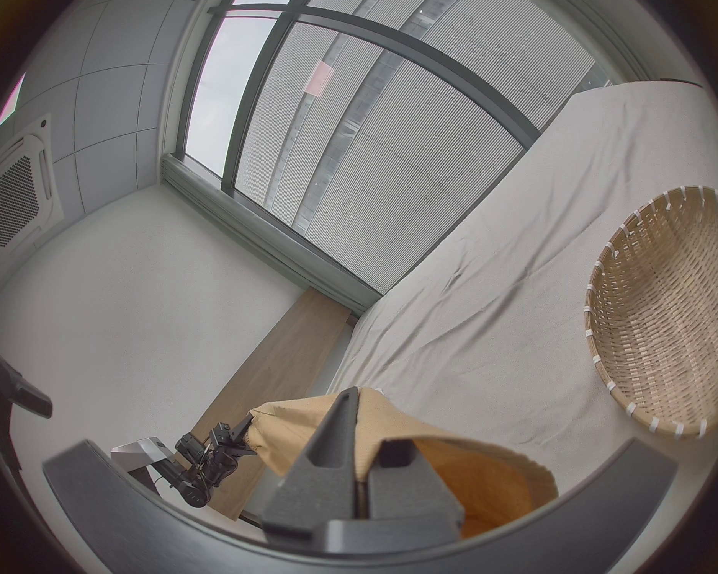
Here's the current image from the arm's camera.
Q: How far is the point at <246, 367> from me, looking through this camera? [mm] Reply in plain English.
A: The point at <246, 367> lies at roughly 967 millimeters from the camera.
Q: i need the depth for the point at <364, 164>
[mm] Reply in plain English.
A: The point at <364, 164> is at a depth of 1067 millimeters.
Q: farther from camera: the point at <414, 132> or the point at <250, 306>? Reply in plain English.
A: Measured from the camera, the farther of the point at <414, 132> and the point at <250, 306> is the point at <250, 306>.
Q: Could you work out the distance between the point at <229, 157> and the point at <390, 220>? [mm] Reply in plain English.
A: The point at <229, 157> and the point at <390, 220> sit about 1392 millimeters from each other.
